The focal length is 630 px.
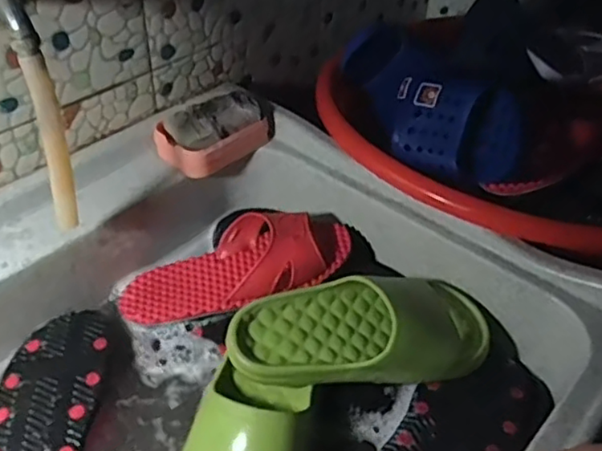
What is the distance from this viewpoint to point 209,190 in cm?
74.7

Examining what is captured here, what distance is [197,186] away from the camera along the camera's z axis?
732mm

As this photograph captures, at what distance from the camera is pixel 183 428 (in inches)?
22.76

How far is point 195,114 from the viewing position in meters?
0.711

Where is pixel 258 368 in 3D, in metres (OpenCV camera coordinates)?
(-0.037, 0.127, 0.561)

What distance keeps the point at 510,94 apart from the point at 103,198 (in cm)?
42.8

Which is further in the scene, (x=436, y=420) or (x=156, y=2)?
(x=156, y=2)

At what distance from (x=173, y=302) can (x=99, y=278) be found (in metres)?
0.081

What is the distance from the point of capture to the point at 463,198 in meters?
0.637

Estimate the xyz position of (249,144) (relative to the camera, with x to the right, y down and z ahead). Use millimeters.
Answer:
(-59, -93, 726)

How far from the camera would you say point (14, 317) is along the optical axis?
61.0 centimetres

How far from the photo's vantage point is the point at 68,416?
0.565m

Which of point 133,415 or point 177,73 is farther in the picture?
point 177,73

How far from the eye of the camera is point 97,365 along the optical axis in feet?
1.970

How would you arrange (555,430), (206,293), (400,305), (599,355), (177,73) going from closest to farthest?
1. (555,430)
2. (599,355)
3. (400,305)
4. (206,293)
5. (177,73)

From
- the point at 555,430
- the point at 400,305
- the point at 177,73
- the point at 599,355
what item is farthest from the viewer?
the point at 177,73

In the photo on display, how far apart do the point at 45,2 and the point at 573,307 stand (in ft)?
1.823

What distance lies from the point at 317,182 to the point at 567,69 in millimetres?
306

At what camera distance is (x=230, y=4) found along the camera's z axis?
0.751 m

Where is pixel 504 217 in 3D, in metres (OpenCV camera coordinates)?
(0.203, -0.008, 0.634)

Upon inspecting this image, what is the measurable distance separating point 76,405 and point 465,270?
39.2cm

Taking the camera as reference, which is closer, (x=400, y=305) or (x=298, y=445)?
(x=298, y=445)

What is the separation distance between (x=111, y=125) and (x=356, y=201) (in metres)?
0.284
